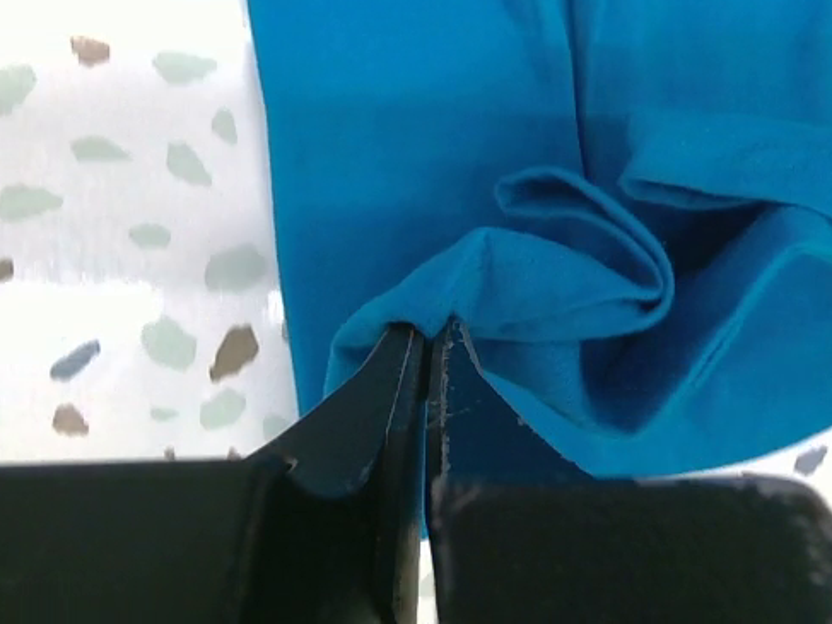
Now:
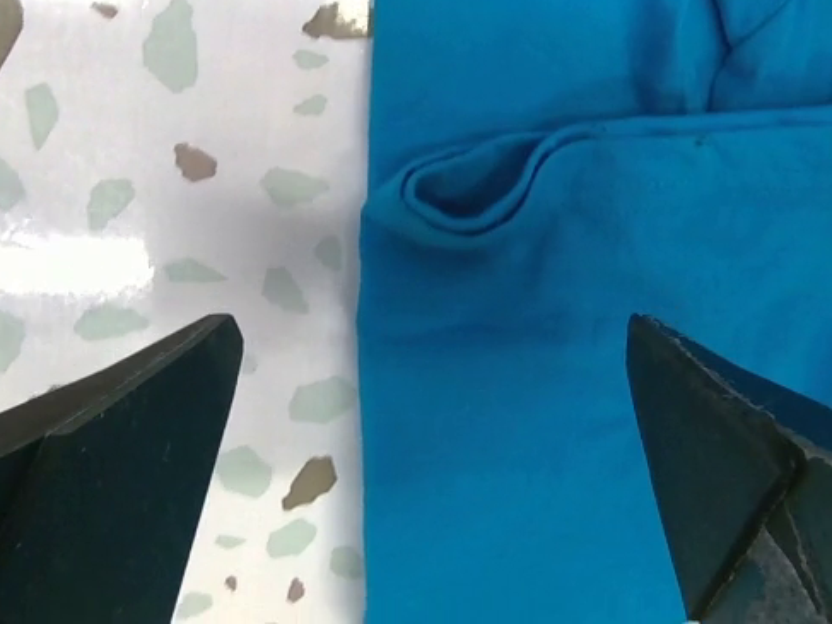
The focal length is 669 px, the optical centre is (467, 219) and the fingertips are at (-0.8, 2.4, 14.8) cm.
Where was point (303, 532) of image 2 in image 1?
[233, 402]
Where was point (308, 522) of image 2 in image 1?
[236, 392]
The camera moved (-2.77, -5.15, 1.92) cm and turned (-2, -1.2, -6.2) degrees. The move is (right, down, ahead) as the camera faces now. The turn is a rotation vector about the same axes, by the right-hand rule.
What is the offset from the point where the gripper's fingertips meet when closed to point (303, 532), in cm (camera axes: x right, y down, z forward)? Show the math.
In image 1: (233, 402)
Lens distortion: small
Corrected for the turn = (233, 402) rotated by (2, 1.2, 6.2) degrees = (234, 351)
Disparity in y = 351 − 532 = -181 px
Pixels from centre = 351 − 219 = 132 px
Depth = (focal length × move down − pixels from centre × move ahead) / disparity = (669 × (-5.15) − 132 × 1.92) / (-181) = (-3445.35 − 253.44) / (-181) = -3698.79 / (-181) = 20.4 cm
Right of the camera ≈ -5.1 cm
Down from the camera ≈ 9.7 cm
Offset = (right, down, depth) − fingertips = (-5.1, 9.7, 20.4) − (-0.8, 2.4, 14.8) = (-4.3, 7.3, 5.6) cm
Between the fingers? no
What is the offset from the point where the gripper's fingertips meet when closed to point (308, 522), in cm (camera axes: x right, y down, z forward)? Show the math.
In image 1: (236, 392)
Lens distortion: small
Corrected for the turn = (236, 392) rotated by (2, 1.2, 6.2) degrees = (237, 341)
Disparity in y = 341 − 522 = -181 px
Pixels from centre = 341 − 219 = 122 px
Depth = (focal length × move down − pixels from centre × move ahead) / disparity = (669 × (-5.15) − 122 × 1.92) / (-181) = (-3445.35 − 234.24) / (-181) = -3679.59 / (-181) = 20.3 cm
Right of the camera = (x − centre x) × depth / focal length = (308 − 467) × 20.3 / 669 = -4.8 cm
Down from the camera = (y − centre y) × depth / focal length = (522 − 219) × 20.3 / 669 = 9.2 cm
Offset = (right, down, depth) − fingertips = (-4.8, 9.2, 20.3) − (-0.8, 2.4, 14.8) = (-4.0, 6.8, 5.5) cm
Between the fingers? no
